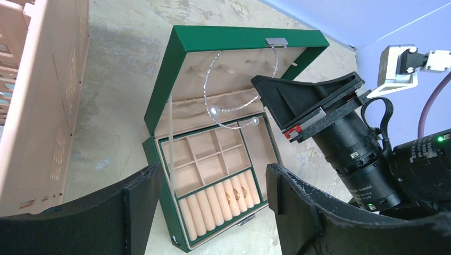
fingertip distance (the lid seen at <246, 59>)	18.4 centimeters
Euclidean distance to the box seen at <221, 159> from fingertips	23.7 centimeters
